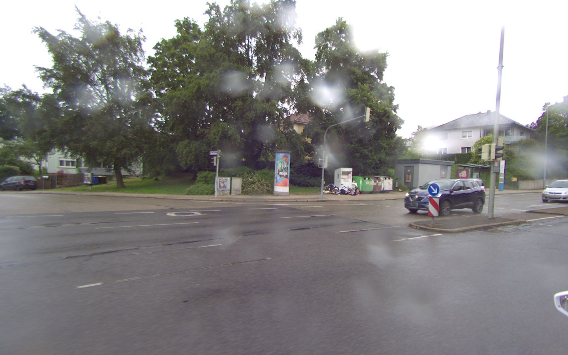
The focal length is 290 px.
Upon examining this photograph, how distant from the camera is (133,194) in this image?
22666 mm

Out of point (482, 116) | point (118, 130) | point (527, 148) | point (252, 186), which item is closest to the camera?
point (252, 186)

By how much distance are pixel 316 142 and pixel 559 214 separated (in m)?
20.1

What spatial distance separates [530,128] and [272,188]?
51.6 metres

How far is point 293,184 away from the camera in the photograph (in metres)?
30.5

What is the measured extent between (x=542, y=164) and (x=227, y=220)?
46.3 m

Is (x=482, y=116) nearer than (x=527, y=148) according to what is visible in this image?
No

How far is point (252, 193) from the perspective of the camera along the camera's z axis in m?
22.5

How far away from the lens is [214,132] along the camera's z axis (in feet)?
72.6

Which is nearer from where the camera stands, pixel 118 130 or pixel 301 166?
pixel 118 130

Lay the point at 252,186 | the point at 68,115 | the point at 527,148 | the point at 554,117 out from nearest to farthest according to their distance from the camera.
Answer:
the point at 252,186 < the point at 68,115 < the point at 527,148 < the point at 554,117

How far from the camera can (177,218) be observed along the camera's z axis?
1061cm

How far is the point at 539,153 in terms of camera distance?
124ft

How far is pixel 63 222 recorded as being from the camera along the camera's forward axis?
8774mm

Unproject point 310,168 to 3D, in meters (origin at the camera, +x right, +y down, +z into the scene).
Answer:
(2.72, -1.27, 33.07)

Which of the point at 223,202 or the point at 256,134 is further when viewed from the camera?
the point at 256,134

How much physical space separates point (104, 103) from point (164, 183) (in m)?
9.32

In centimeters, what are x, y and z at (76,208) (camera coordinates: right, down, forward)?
(-901, 118, 1254)

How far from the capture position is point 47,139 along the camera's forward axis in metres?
25.4

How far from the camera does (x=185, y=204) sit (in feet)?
49.7

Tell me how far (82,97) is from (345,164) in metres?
24.3

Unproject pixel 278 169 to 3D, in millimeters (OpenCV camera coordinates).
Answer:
(-584, -757, 22804)

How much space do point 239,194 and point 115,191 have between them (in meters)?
11.5
